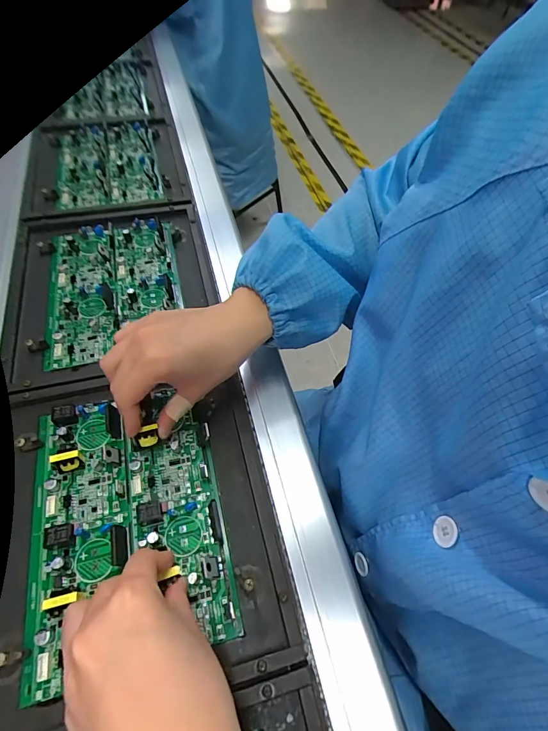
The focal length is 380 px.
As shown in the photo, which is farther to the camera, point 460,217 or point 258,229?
point 258,229

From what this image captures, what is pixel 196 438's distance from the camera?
1.182 feet

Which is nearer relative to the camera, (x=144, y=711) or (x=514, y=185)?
(x=144, y=711)

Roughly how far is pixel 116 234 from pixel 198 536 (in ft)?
1.323

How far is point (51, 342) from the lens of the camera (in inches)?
16.05

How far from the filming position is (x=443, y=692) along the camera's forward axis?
0.842ft

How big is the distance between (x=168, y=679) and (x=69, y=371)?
0.990ft

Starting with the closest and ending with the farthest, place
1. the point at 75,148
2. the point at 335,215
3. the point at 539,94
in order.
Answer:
1. the point at 539,94
2. the point at 335,215
3. the point at 75,148

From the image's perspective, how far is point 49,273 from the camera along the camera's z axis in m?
0.465

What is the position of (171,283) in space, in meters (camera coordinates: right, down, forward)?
(-0.125, -0.100, 0.462)

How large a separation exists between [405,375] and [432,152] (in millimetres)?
165

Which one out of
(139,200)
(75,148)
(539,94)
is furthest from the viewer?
(75,148)

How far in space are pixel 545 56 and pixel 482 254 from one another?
0.105 meters

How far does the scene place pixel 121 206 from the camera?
528 millimetres

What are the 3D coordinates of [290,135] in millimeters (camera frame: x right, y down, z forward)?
(97, -1363, 2240)

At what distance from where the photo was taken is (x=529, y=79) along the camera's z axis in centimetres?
20.7

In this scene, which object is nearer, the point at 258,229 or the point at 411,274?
the point at 411,274

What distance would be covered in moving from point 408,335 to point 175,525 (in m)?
0.242

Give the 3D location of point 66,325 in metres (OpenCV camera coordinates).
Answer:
(-0.235, -0.045, 0.427)

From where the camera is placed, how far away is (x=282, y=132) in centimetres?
222.9

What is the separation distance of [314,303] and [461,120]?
0.532 ft

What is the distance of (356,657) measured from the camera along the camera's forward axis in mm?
559

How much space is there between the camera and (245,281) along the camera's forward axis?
1.107 feet
